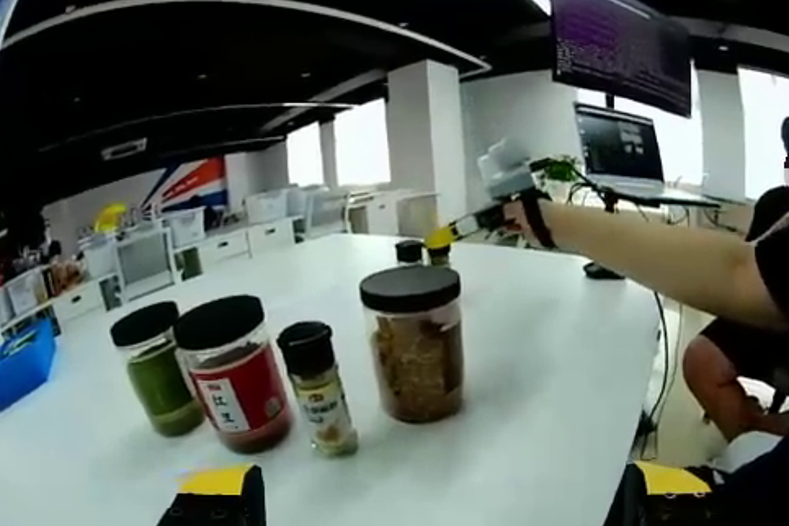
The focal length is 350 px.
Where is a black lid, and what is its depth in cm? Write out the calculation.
Pixel: (404, 289)
Edge pixels: (360, 289), (459, 289)
Apparent size = 459 - 360 = 99 px
Real size ≈ 7.9 cm
Depth = focal length × real size / apparent size = 350 × 7.9 / 99 = 27.9 cm
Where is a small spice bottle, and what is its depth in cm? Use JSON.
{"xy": [306, 343], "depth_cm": 22.0}
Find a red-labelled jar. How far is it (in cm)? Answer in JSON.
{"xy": [222, 335], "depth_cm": 22.0}
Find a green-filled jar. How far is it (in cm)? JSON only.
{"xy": [164, 373], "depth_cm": 24.6}
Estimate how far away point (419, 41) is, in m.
3.246
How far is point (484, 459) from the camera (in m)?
0.251
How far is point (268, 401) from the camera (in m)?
0.258
